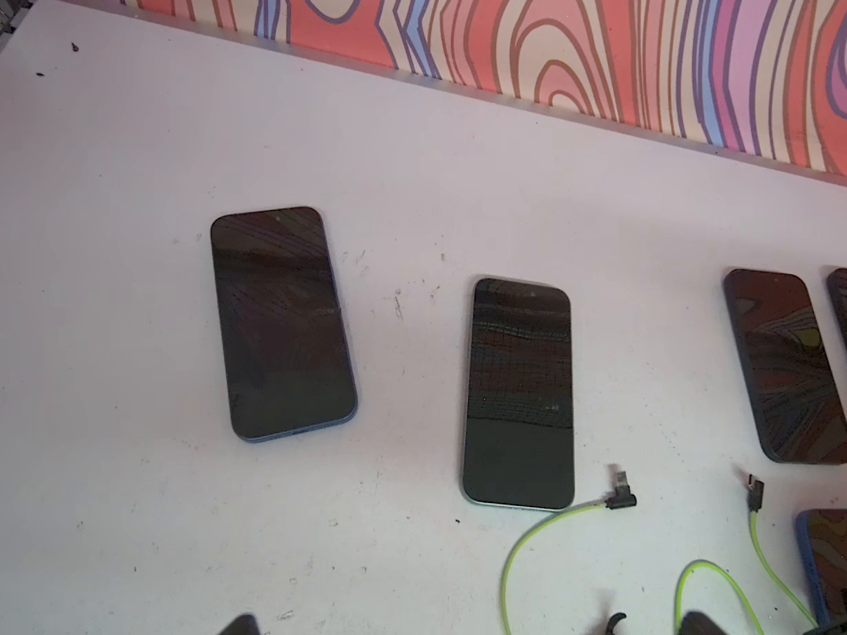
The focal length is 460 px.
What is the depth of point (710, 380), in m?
0.342
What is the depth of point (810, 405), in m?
0.342
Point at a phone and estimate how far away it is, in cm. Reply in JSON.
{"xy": [281, 323], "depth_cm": 29.0}
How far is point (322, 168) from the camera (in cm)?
35.0
